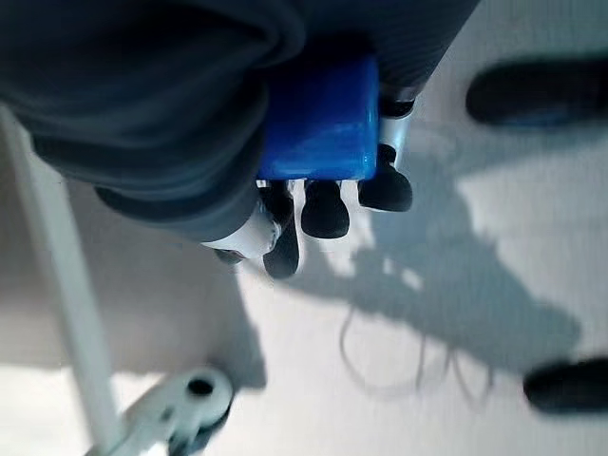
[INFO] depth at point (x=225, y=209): 3.1 inches
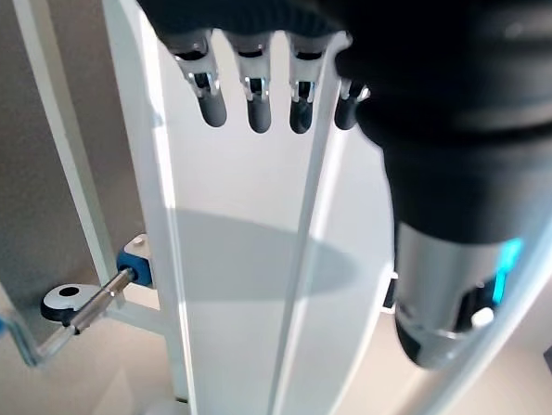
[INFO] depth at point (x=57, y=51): 17.9 inches
